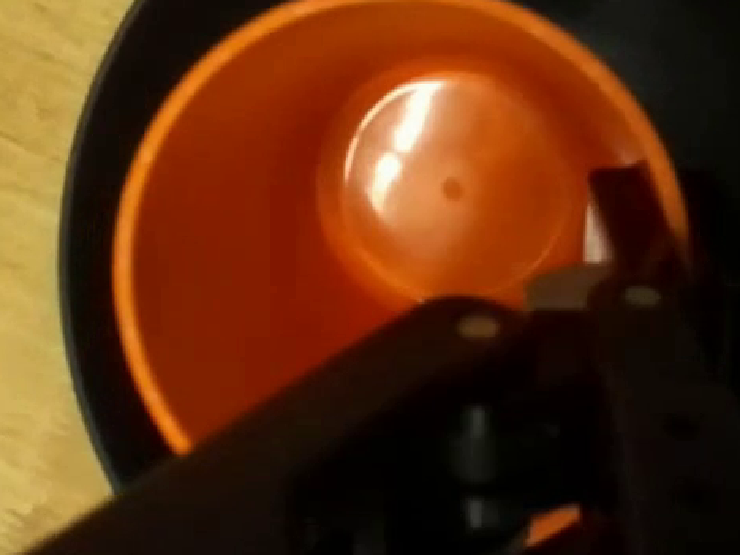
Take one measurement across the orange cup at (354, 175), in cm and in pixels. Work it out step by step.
Real size: about 8.1 cm
Edge pixels: (113, 278), (607, 69)
Size in the image = sqrt((607 - 113)^2 + (278 - 69)^2) = 536 px
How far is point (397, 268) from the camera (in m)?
0.23
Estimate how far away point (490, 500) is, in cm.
12.3
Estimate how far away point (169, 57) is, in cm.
20.8
